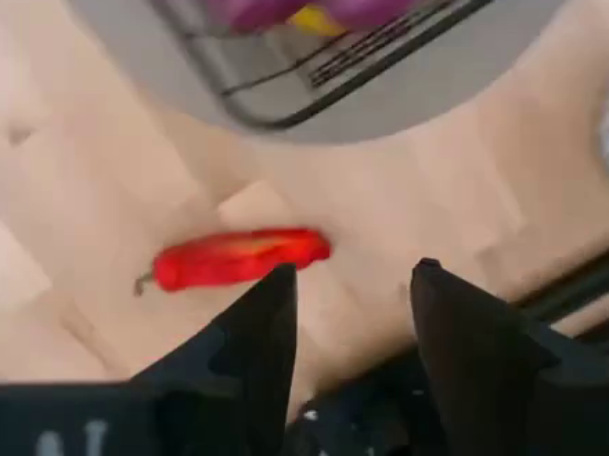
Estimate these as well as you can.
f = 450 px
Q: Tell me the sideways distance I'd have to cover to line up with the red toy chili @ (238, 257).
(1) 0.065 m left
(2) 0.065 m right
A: (1)
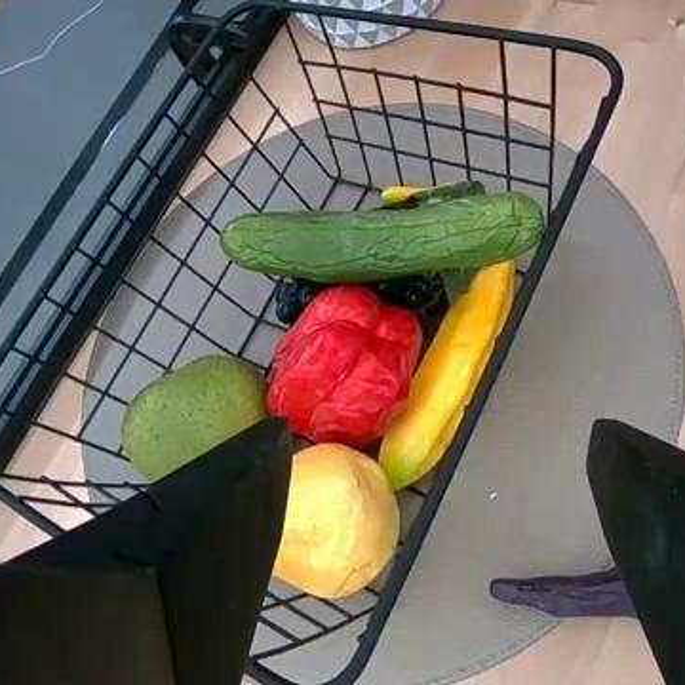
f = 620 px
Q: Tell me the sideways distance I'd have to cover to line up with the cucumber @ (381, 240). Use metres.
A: 0.011 m left
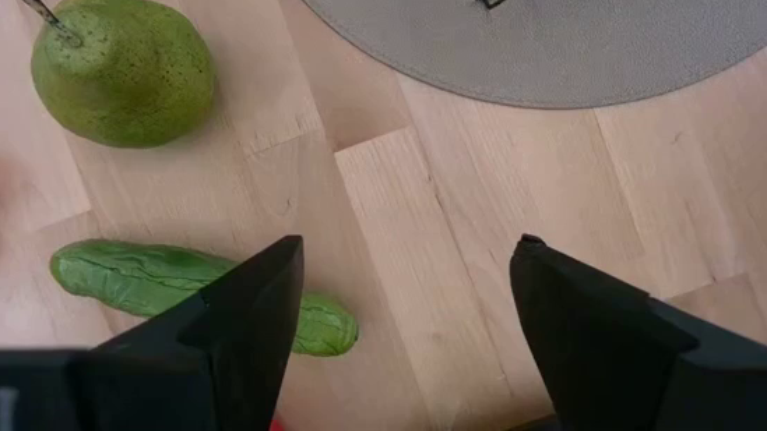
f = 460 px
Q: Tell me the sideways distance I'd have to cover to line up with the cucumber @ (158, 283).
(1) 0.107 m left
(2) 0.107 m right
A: (1)
